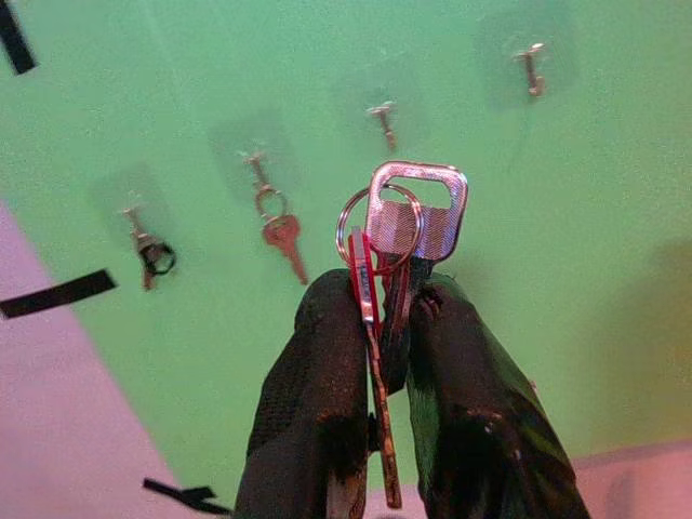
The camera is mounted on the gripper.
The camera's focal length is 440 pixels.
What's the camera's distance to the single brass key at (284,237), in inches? 11.8 in
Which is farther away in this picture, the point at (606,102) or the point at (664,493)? the point at (664,493)
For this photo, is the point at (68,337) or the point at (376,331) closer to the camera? the point at (376,331)
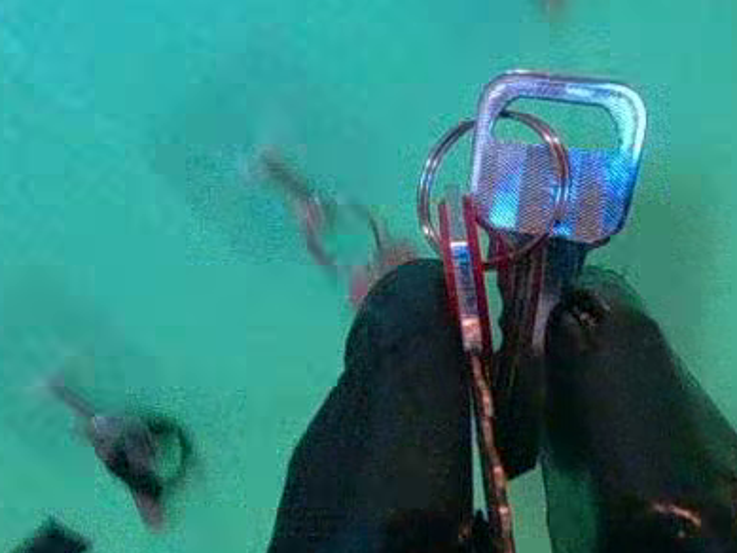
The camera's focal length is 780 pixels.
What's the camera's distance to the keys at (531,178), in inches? 3.2 in
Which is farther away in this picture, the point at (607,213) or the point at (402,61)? the point at (402,61)
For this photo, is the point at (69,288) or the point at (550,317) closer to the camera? the point at (550,317)
